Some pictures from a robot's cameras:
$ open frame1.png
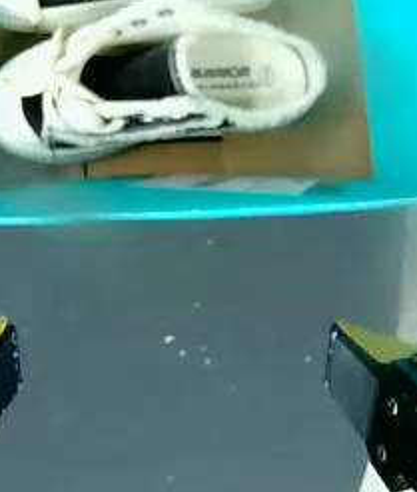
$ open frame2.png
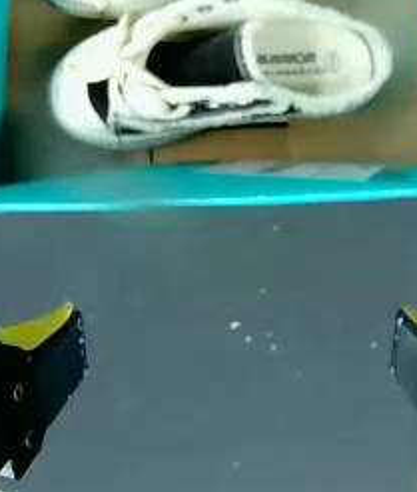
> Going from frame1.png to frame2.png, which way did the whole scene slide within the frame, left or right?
Right
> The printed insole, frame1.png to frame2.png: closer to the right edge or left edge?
Right edge
